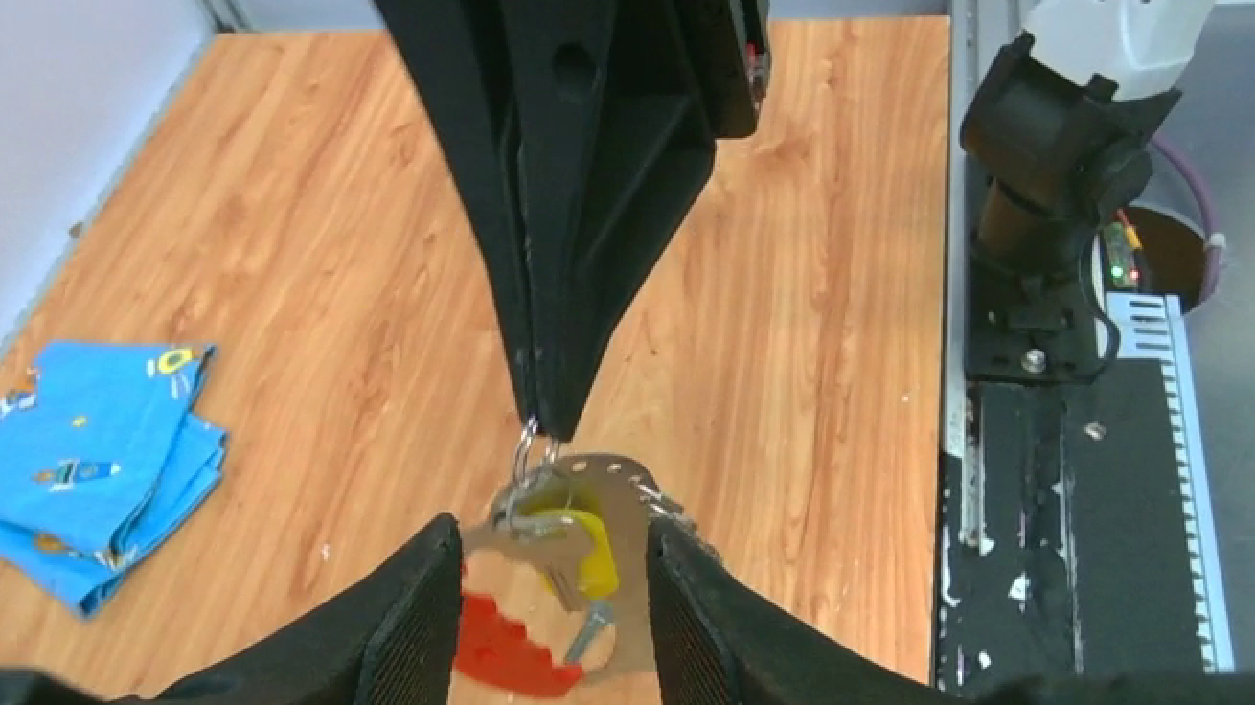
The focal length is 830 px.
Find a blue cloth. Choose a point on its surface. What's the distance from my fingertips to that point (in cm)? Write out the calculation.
Where the fingertips would meet: at (547, 523), depth: about 14.9 cm
Blue cloth: at (77, 479), depth: about 56.1 cm
Ahead = object depth - fingertip depth = 56.1 - 14.9 = 41.2 cm
Right of the fingertips: about -32.2 cm
Down from the fingertips: about 2.2 cm
Distance = sqrt(ahead^2 + right^2 + down^2) = sqrt(41.2^2 + (-32.2)^2 + 2.2^2) = 52.3 cm
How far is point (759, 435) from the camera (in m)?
0.502
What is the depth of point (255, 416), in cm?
58.8
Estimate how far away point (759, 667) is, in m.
0.079
